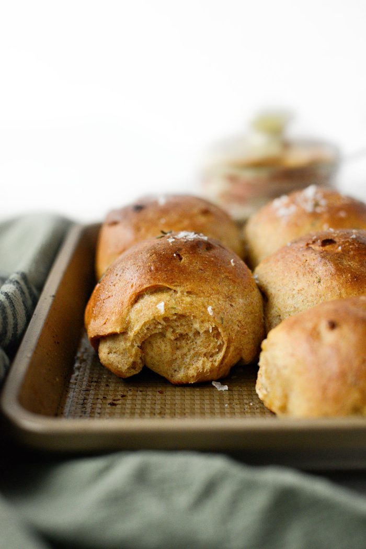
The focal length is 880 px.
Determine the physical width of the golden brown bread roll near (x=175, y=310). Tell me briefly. 83 millimeters wide.
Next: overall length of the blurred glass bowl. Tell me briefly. Probably 106 millimeters.
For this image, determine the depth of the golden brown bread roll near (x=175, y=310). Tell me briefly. 402 millimeters.
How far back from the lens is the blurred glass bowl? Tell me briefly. Roughly 656 millimeters from the viewpoint.
